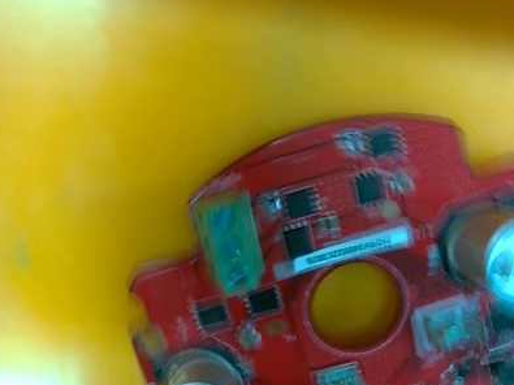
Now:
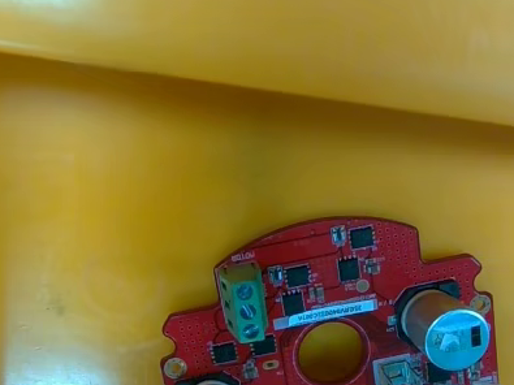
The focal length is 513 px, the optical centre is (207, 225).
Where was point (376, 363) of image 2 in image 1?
[420, 313]
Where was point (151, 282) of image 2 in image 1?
[129, 221]
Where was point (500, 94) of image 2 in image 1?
out of view
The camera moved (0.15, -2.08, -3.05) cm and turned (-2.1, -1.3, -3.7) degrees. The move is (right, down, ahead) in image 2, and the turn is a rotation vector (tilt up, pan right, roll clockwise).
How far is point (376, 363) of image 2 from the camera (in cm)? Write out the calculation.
In image 1: (420, 313)
Lens distortion: small
Corrected for the turn = (420, 313) rotated by (2.1, 1.3, 3.7) degrees = (427, 308)
Disparity in y = 308 - 363 = -55 px
Pixels from centre = 308 - 225 = 83 px
Depth = (focal length * move down - pixels from centre * move ahead) / disparity = (513 * (-2.08) - 83 * (-3.05)) / (-55) = (-1067.04 - (-253.15)) / (-55) = -813.89 / (-55) = 14.8 cm
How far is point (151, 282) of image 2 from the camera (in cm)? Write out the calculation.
In image 1: (129, 221)
Lens distortion: small
Corrected for the turn = (129, 221) rotated by (2.1, 1.3, 3.7) degrees = (142, 198)
Disparity in y = 198 - 282 = -84 px
Pixels from centre = 198 - 225 = -27 px
Depth = (focal length * move down - pixels from centre * move ahead) / disparity = (513 * (-2.08) - (-27) * (-3.05)) / (-84) = (-1067.04 - 82.35) / (-84) = -1149.39 / (-84) = 13.7 cm
